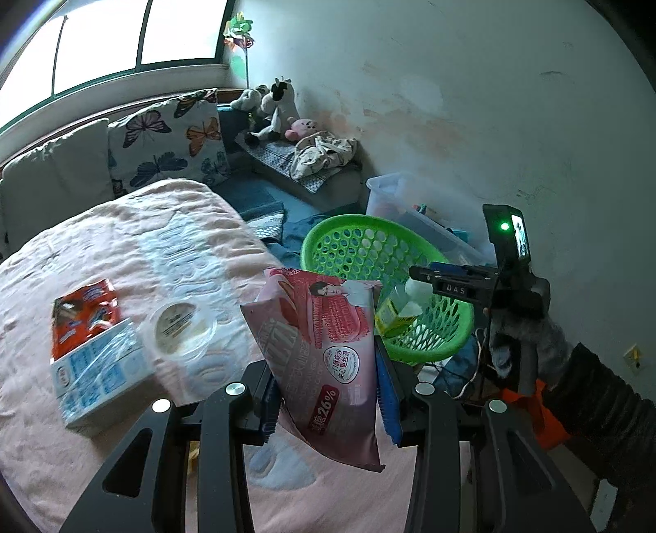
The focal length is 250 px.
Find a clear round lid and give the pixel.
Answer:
(183, 324)

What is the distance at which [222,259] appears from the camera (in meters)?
0.300

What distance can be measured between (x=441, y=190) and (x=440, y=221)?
0.122m

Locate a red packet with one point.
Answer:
[84,314]

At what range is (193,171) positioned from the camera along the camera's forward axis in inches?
36.82

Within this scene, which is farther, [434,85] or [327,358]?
[434,85]

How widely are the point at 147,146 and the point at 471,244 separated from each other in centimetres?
135.1

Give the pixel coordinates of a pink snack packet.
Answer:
[324,349]

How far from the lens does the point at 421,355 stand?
251 millimetres

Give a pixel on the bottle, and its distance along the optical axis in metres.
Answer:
(400, 314), 0.314 metres

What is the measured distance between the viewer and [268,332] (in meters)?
0.090

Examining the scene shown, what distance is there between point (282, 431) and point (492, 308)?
0.732 ft

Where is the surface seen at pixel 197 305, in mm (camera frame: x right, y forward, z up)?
(-121, 212, -24)

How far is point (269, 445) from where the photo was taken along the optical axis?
0.167 metres

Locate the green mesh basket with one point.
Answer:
(357, 246)

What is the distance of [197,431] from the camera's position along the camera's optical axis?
0.061 metres

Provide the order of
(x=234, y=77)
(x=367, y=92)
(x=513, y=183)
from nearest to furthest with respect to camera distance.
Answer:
(x=513, y=183) < (x=367, y=92) < (x=234, y=77)

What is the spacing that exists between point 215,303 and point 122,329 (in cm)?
11.0

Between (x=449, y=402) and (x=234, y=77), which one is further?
(x=234, y=77)

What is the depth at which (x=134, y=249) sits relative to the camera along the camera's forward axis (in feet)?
0.913

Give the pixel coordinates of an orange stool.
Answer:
[541, 418]

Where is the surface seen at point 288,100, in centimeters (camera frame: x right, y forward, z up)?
(-19.4, 101.6, 88.5)

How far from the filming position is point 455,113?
665 millimetres
